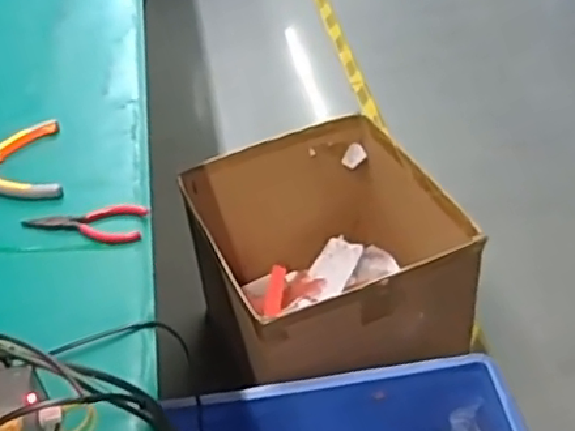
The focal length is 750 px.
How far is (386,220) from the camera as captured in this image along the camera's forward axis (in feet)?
5.05

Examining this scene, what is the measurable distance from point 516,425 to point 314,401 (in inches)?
11.42

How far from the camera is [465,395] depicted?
1.14 meters

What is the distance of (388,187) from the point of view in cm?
149.8

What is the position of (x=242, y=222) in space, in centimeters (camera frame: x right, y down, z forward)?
(-9.3, 1.5, 154.4)

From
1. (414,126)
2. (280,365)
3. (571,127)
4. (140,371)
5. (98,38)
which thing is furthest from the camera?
(414,126)

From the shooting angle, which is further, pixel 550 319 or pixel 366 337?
pixel 550 319

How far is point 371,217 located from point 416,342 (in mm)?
388

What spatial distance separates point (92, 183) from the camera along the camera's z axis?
0.79 meters

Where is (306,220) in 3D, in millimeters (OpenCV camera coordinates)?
(40, 10, 1582)

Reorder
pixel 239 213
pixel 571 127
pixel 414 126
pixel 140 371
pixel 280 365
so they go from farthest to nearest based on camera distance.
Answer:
pixel 414 126
pixel 571 127
pixel 239 213
pixel 280 365
pixel 140 371

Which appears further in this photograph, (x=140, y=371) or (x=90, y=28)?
(x=90, y=28)

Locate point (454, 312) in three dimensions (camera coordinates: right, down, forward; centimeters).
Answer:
(27.5, 16.1, 125.6)

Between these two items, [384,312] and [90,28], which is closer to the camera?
[90,28]

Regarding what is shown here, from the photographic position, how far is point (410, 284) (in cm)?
120.9

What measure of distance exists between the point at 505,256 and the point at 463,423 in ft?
1.94

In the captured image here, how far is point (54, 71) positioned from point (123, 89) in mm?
128

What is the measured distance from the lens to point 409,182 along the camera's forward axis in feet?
4.65

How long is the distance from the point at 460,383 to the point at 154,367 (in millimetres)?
653

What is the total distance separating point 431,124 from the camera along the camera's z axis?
2.37 m

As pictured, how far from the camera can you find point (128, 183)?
78.0 cm

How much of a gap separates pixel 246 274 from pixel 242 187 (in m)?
0.19

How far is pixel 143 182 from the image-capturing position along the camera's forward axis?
2.572 ft
